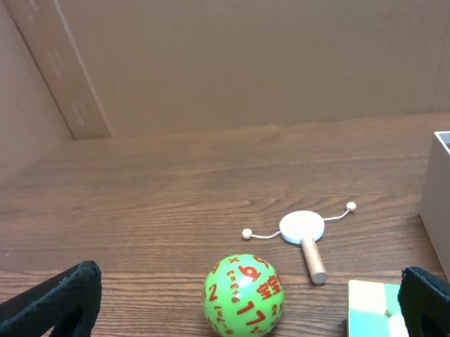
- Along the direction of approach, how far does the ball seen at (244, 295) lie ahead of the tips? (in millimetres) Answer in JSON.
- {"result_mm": 84}
